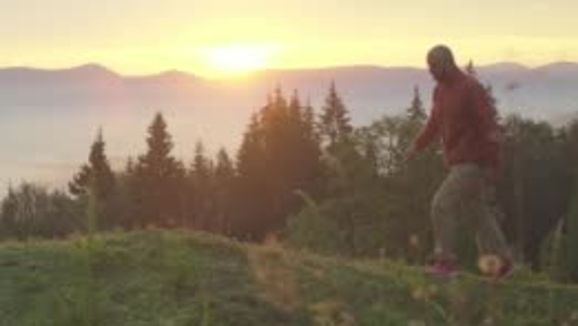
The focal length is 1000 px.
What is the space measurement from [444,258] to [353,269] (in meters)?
1.16

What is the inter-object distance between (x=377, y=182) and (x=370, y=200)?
1.34 meters

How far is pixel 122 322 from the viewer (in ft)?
29.6

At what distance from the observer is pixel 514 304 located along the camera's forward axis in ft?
33.6

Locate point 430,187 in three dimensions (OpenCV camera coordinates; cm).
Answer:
(862, 143, 6291)

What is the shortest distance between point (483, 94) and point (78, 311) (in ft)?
18.6

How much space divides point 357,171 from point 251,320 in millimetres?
54411

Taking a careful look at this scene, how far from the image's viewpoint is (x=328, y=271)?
10696 mm

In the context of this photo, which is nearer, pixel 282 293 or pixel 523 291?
pixel 282 293

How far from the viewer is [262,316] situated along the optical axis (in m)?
9.25

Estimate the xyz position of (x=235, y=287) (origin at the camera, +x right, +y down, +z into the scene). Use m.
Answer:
(-0.53, 1.20, 9.87)

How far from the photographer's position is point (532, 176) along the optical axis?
6670 centimetres

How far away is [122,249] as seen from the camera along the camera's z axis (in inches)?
425

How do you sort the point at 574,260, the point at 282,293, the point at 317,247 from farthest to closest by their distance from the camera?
1. the point at 574,260
2. the point at 317,247
3. the point at 282,293

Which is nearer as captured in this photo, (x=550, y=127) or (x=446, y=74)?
(x=446, y=74)

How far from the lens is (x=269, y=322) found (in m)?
9.13

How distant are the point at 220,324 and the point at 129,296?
4.39 ft

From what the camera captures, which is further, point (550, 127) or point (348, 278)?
point (550, 127)

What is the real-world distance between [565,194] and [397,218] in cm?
1184

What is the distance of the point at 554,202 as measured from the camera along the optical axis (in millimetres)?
67754

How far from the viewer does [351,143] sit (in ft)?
208

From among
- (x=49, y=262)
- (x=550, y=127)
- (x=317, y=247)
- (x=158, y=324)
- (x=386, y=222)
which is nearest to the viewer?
(x=158, y=324)

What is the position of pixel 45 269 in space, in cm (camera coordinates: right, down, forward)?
(-256, 112, 1045)
